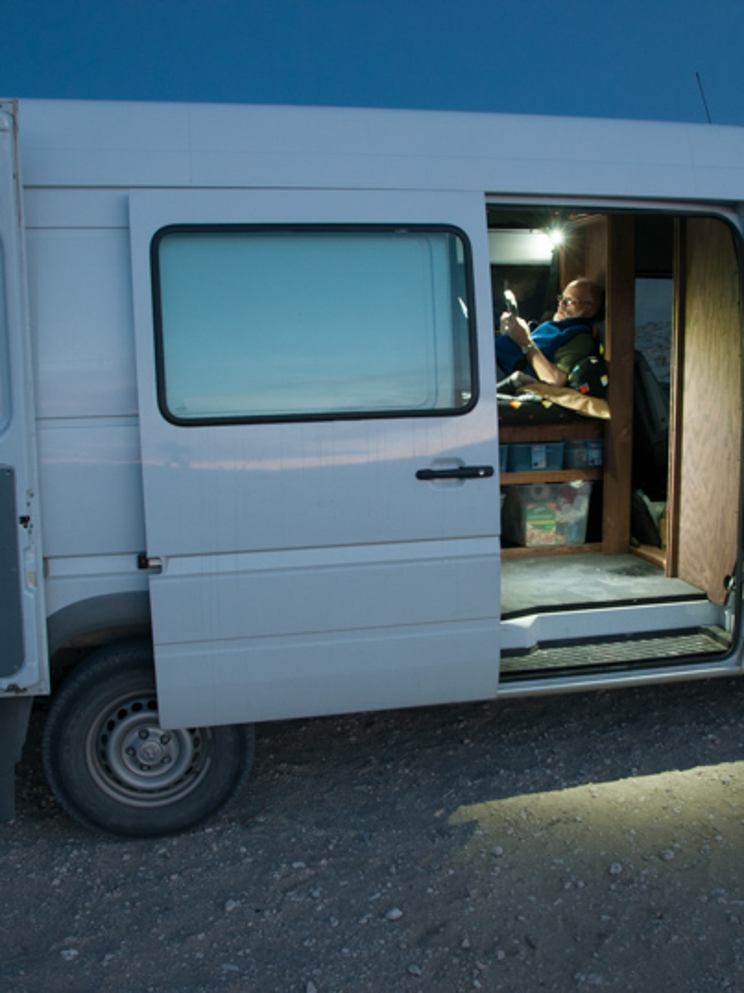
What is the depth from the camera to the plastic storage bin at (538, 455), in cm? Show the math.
Edges: (506, 458), (564, 455)
Physical span across the line of sight ≈ 35.5 cm
Span in the image = √((564 - 506)² + (458 - 455)²) = 58 px
Focal length ≈ 970 px
Distance from the camera = focal length × physical span / span in the image = 970 × 35.5 / 58 = 593.7 cm
